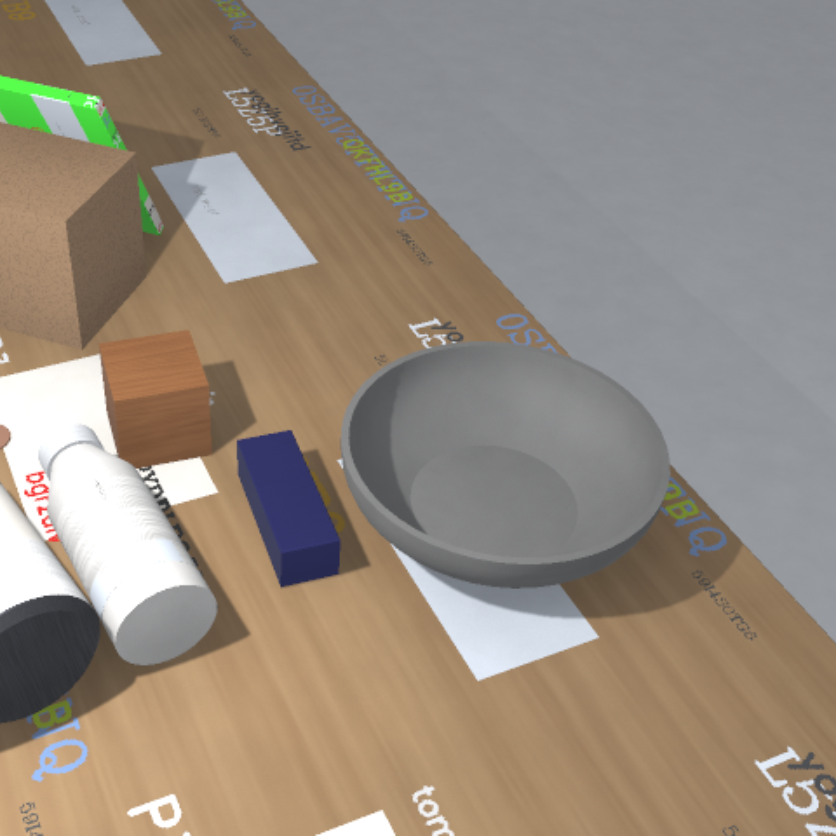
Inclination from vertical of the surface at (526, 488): 90 degrees
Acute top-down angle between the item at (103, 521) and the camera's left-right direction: 58 degrees
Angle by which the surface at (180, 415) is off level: 90 degrees
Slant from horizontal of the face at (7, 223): 90 degrees
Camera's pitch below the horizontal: 41 degrees
